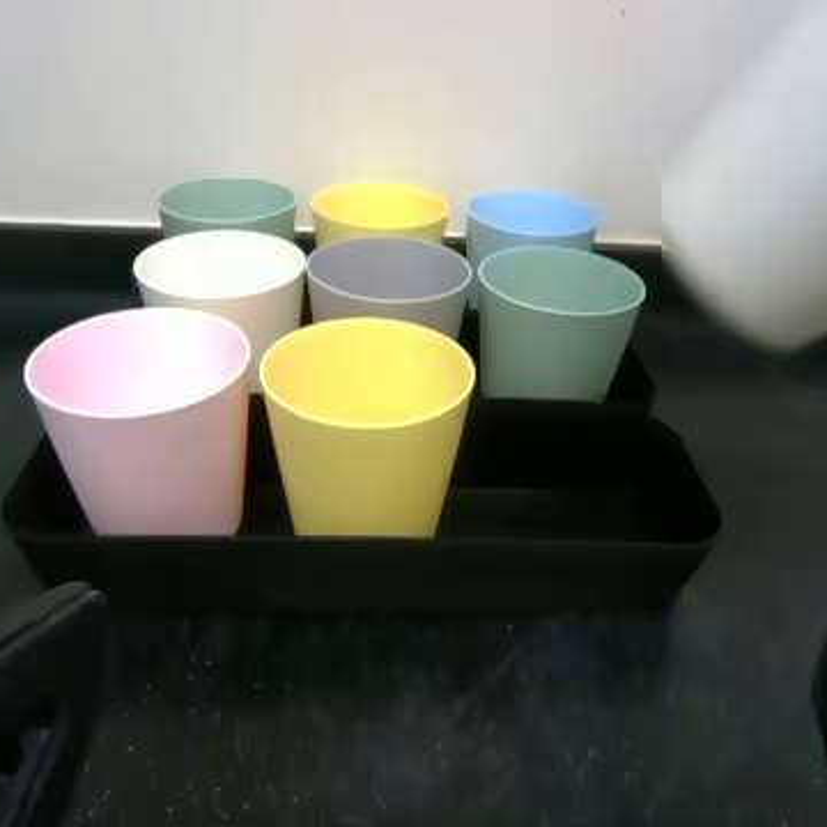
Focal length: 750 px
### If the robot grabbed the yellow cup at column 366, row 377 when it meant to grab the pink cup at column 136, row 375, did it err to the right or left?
right

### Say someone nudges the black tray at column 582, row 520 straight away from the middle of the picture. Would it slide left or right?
right

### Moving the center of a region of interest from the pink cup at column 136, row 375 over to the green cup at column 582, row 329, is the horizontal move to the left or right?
right

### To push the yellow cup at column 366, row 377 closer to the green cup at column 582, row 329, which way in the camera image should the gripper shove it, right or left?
right

